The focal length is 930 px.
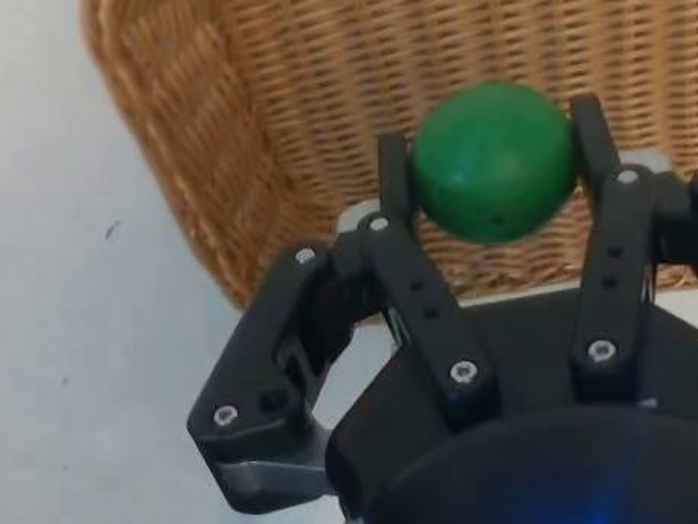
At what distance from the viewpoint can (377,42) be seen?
387mm

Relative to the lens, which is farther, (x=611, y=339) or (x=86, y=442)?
(x=86, y=442)

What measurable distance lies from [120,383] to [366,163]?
235mm

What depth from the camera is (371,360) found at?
0.519m

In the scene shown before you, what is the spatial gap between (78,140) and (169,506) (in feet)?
0.974

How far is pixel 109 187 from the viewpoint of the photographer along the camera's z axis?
470 mm

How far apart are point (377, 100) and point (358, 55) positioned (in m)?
0.022

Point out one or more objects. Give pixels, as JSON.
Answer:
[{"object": "round green ball", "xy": [493, 163]}]

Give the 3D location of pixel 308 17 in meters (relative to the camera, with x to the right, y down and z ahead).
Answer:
(-0.016, -0.099, 0.383)

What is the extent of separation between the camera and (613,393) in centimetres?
13.1

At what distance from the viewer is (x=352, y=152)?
42.3 cm

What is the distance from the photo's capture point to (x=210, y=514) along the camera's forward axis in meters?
0.645

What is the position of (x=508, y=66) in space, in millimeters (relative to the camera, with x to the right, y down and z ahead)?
(67, -82, 390)

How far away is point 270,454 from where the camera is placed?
0.156 m

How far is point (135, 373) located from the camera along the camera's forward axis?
0.558 meters

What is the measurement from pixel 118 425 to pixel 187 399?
0.183ft

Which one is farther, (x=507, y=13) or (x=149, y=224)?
(x=149, y=224)

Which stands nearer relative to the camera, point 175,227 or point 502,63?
point 502,63
